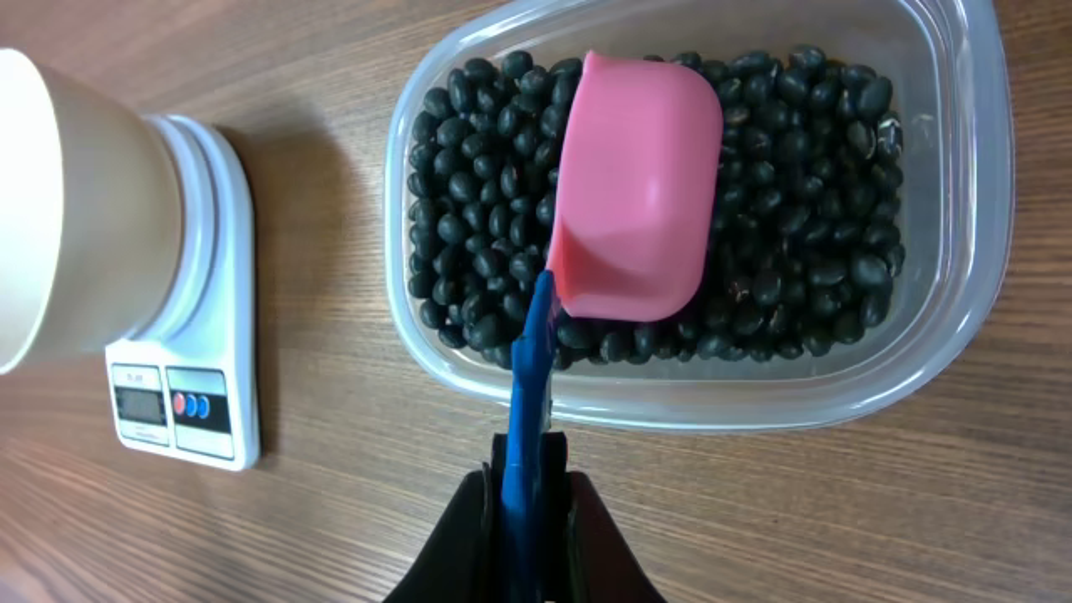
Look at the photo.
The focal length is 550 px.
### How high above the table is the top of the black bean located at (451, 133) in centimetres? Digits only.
7.3

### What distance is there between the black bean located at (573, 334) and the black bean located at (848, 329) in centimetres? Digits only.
7.5

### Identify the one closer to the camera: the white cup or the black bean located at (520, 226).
black bean

